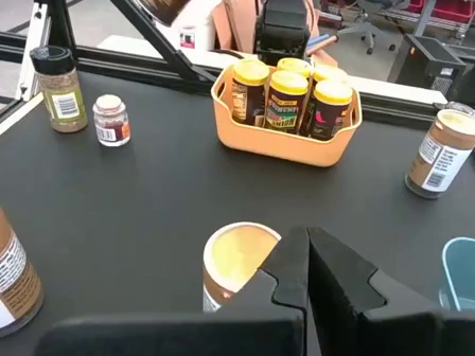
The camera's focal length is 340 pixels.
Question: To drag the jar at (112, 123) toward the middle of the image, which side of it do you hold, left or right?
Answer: Right.

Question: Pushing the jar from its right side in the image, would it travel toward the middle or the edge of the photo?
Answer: The edge.

